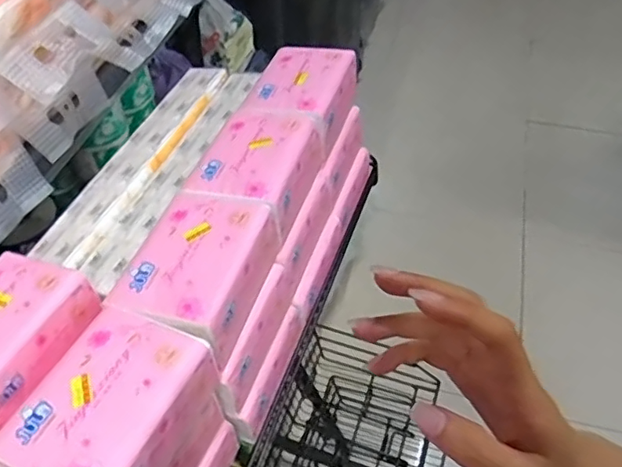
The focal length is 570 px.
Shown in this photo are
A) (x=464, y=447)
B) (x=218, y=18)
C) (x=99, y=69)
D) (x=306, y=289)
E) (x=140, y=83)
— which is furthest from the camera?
(x=218, y=18)

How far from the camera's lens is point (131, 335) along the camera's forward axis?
38.4 cm

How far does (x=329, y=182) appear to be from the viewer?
1.906 ft

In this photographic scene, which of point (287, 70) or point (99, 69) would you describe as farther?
point (99, 69)

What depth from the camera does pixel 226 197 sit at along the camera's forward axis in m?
0.470

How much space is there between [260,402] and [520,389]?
28.2 centimetres

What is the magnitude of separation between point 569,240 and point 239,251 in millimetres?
1684

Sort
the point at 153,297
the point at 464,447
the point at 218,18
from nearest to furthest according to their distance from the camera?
the point at 464,447 < the point at 153,297 < the point at 218,18

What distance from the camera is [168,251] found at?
43.5 centimetres

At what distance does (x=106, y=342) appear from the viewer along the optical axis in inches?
15.04

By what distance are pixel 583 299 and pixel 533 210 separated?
421mm

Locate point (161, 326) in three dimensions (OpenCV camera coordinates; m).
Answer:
(-0.101, 0.063, 0.389)

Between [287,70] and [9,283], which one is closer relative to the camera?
[9,283]

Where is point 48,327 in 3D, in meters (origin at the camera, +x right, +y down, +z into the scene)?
(-0.190, 0.068, 0.414)

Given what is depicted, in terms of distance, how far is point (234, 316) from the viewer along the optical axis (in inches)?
16.75

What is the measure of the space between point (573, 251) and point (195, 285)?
1.756m

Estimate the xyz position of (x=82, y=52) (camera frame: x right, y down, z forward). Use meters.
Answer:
(-0.252, -0.200, 0.633)

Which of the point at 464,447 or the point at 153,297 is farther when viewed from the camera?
the point at 153,297

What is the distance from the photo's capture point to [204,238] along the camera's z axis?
1.441 feet

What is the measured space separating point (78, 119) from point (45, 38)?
0.103 meters

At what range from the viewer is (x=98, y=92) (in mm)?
731

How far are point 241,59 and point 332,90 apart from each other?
0.802 meters

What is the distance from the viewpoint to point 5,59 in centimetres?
58.2
